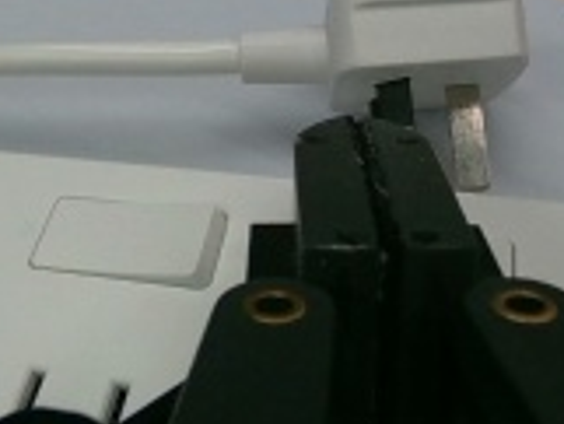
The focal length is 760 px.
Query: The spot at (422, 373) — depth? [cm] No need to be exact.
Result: Roughly 8 cm from the viewpoint.
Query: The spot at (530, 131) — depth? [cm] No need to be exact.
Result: Roughly 16 cm from the viewpoint.
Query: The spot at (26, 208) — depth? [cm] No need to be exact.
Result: Roughly 13 cm from the viewpoint.
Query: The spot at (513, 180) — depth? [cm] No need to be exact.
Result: Roughly 15 cm from the viewpoint.
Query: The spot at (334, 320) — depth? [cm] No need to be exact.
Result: Roughly 7 cm from the viewpoint.
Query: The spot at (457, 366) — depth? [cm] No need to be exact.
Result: Roughly 7 cm from the viewpoint.
